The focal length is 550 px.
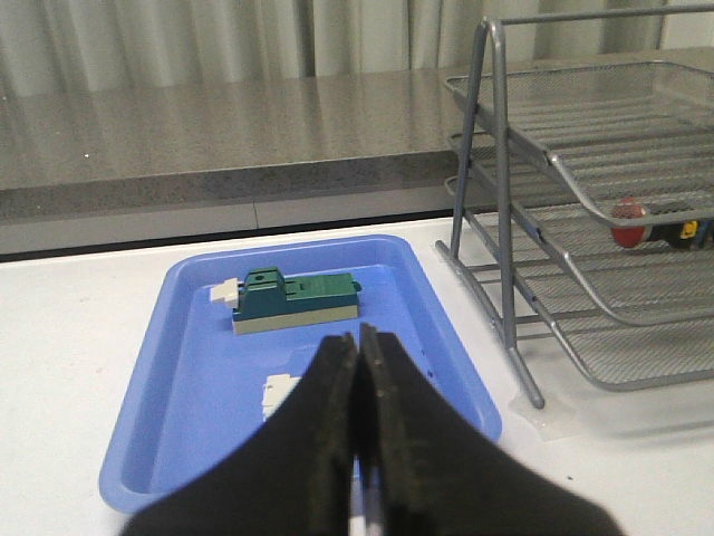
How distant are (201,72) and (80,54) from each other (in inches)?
9.38

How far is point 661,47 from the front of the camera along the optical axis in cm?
126.0

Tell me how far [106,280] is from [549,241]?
49.2 centimetres

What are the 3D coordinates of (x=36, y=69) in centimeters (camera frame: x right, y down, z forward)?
(-67.0, -36.1, 114.9)

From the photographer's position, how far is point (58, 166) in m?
0.71

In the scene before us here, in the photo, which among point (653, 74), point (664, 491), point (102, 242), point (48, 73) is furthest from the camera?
point (48, 73)

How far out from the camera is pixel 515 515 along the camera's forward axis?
6.1 cm

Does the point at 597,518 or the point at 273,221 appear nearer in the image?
the point at 597,518

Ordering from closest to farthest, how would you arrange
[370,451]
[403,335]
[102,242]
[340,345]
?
[370,451] → [340,345] → [403,335] → [102,242]

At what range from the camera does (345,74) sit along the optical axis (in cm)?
121.9

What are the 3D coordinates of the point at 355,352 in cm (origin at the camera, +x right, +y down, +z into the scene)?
(-0.1, 2.3, 11.3)

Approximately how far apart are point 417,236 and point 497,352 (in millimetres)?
239

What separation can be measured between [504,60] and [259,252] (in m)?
0.33

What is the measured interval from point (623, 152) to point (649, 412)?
0.744 ft

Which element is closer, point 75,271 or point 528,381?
point 528,381

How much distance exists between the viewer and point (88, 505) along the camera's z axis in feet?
1.19

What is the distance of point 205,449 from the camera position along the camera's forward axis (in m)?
0.40

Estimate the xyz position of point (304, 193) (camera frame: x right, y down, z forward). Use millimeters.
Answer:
(-69, -63, 702)

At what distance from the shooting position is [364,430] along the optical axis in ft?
0.33

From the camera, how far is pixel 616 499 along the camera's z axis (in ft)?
1.13

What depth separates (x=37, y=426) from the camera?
431 mm

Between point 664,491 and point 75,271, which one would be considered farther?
point 75,271

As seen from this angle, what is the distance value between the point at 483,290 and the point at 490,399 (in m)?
0.15
